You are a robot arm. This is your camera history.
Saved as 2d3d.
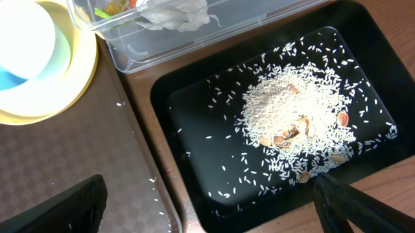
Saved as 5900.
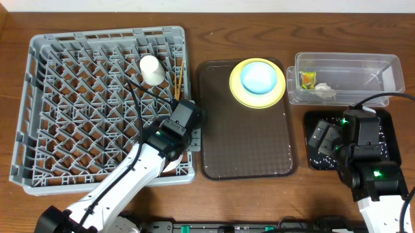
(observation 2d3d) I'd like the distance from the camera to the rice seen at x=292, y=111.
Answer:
259 mm
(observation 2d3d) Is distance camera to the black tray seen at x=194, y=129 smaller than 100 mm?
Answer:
No
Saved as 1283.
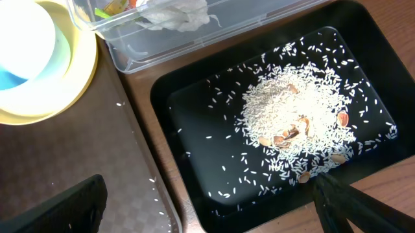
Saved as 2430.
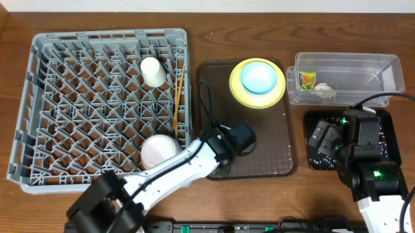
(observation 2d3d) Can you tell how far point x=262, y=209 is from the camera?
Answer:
235 mm
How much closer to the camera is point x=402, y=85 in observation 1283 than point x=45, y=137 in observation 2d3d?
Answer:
43 mm
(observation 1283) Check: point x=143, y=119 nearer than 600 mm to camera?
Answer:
Yes
